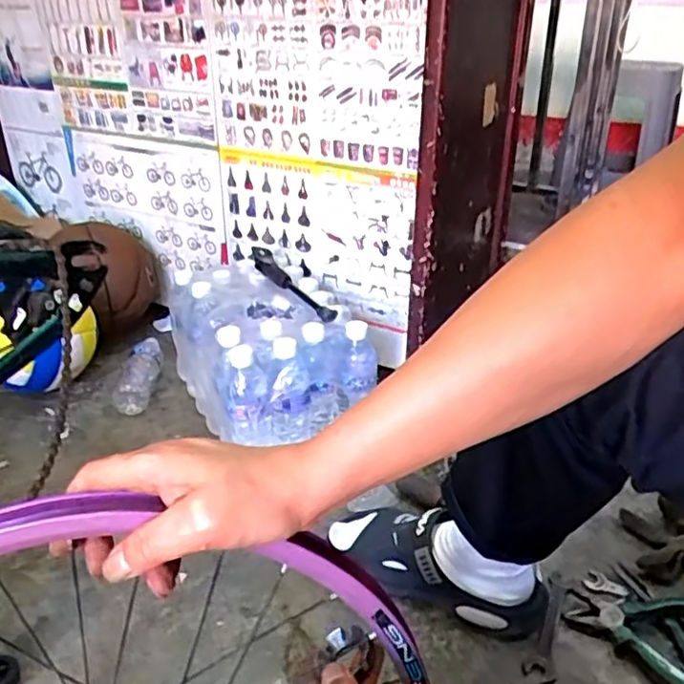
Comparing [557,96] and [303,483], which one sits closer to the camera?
[303,483]

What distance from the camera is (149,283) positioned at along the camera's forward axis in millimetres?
1321

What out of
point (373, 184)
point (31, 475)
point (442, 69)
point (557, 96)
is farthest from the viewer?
point (557, 96)

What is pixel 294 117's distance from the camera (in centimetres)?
108.3

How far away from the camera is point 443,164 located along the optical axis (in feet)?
3.191

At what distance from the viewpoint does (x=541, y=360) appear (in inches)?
13.48

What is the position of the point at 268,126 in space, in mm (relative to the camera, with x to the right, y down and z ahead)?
(-127, -373, 1112)

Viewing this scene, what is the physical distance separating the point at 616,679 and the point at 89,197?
128.7 cm

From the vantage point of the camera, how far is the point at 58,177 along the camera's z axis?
1.413 m

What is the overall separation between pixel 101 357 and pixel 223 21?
25.74 inches

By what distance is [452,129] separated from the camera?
3.204 ft

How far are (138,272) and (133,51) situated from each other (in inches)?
15.86

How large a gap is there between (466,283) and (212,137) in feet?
1.863

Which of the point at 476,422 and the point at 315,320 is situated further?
the point at 315,320

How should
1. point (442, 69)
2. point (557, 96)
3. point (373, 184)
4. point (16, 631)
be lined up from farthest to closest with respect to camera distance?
point (557, 96) → point (373, 184) → point (442, 69) → point (16, 631)

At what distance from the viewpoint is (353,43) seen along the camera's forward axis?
38.33 inches

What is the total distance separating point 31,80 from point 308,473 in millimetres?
1286

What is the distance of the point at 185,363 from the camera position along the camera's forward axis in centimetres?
116.2

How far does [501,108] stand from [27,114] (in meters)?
0.975

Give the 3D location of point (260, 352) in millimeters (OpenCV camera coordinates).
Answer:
(-115, 15, 903)

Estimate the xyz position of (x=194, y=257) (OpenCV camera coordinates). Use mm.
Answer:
(-308, -177, 1341)

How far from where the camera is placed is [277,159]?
1.146m

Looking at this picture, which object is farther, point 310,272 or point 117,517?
point 310,272
